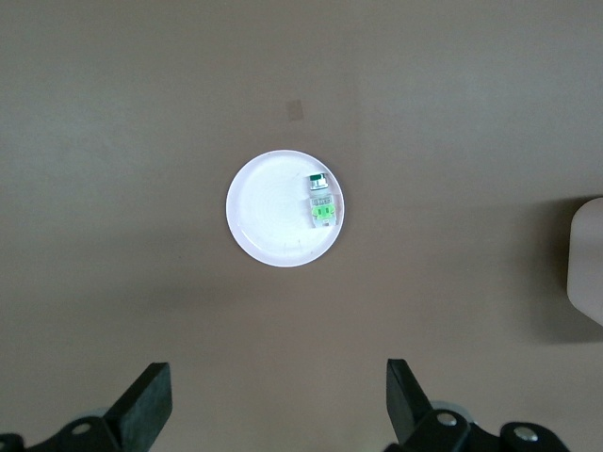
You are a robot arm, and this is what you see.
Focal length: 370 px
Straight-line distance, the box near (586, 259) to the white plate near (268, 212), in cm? Looks like 49.2 cm.
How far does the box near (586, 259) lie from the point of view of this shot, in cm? 54.9 cm.
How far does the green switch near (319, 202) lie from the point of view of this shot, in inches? 22.0 in from the camera.
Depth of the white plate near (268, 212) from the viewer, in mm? Roughly 588 mm.
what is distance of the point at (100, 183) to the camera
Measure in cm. About 58.2 cm.
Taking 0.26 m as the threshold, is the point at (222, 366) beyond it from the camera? Yes
